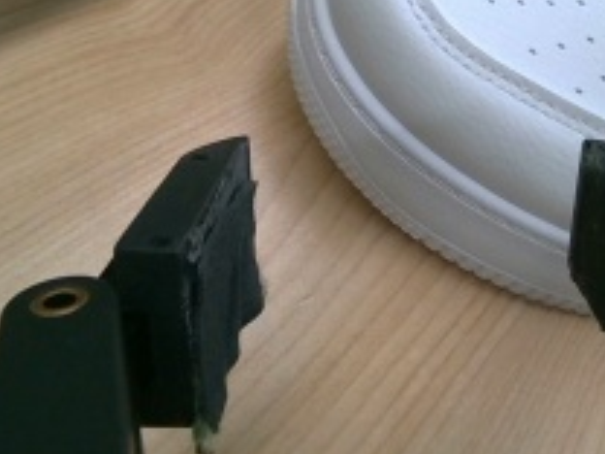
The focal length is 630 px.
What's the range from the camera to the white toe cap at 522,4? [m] Roughly 0.135 metres
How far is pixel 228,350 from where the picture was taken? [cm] Roughly 8.6 centimetres
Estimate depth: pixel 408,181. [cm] Roughly 15.1 centimetres
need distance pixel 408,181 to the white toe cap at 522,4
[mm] Roughly 48 millimetres
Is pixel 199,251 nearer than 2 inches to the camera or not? No
